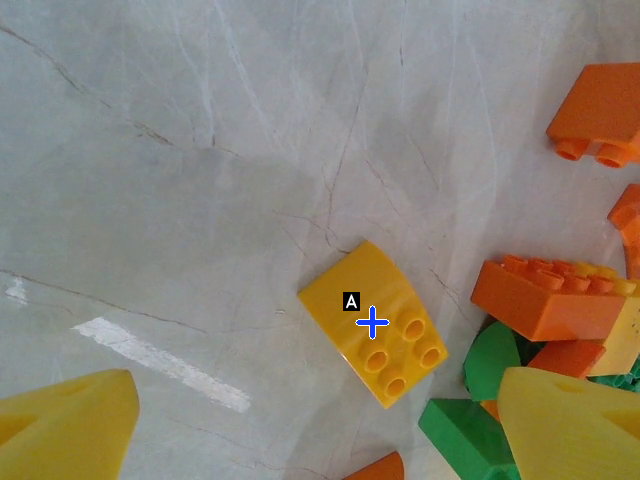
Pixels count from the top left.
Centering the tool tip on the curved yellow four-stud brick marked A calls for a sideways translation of 18 millimetres right.
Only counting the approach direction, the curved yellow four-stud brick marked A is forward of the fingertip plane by 34 millimetres.
